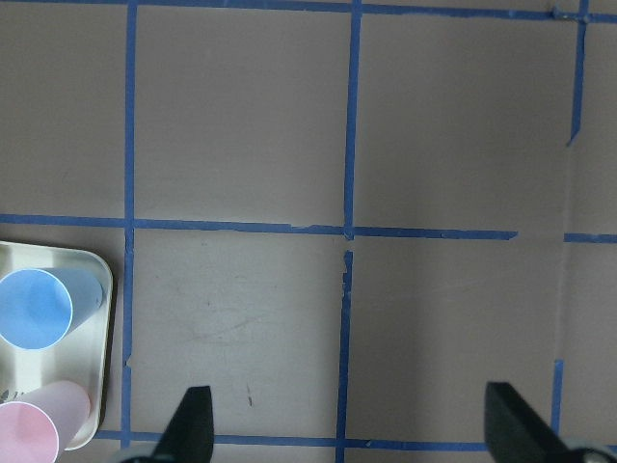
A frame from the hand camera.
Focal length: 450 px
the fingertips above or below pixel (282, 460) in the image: Above
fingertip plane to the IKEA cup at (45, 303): 30.1 cm
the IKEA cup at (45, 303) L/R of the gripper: Left
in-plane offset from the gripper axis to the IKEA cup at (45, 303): Left by 28.9 cm / down by 4.8 cm
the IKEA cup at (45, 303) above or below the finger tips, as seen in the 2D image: Above
